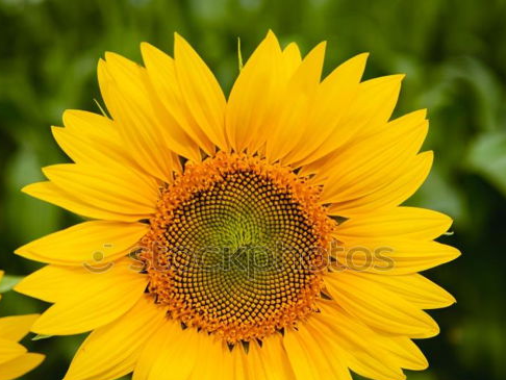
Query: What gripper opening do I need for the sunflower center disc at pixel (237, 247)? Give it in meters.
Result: about 0.081 meters
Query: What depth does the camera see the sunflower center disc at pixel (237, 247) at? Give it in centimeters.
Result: about 54.0 centimeters
